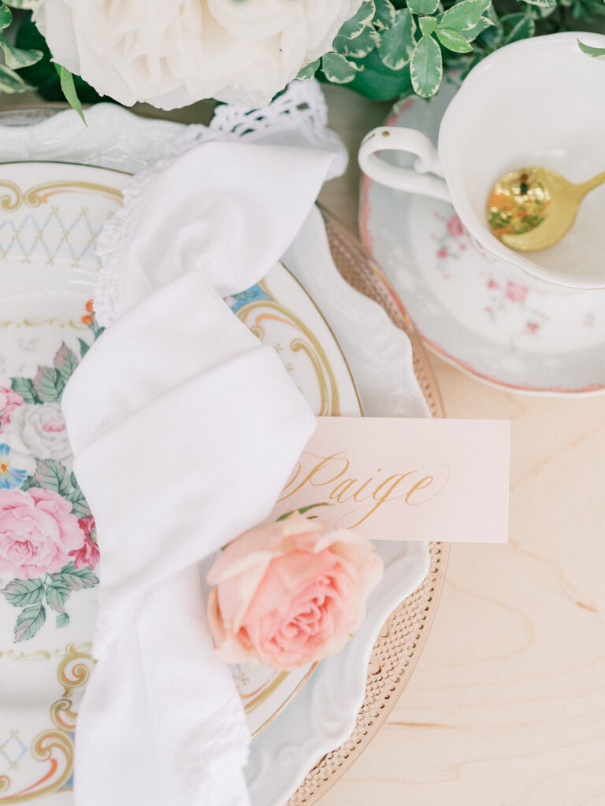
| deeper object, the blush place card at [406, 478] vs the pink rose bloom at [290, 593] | The blush place card |
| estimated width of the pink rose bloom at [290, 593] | 5.3 centimetres |
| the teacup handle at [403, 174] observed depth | 34.0 centimetres |
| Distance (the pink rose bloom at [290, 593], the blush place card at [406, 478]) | 8.0 centimetres |
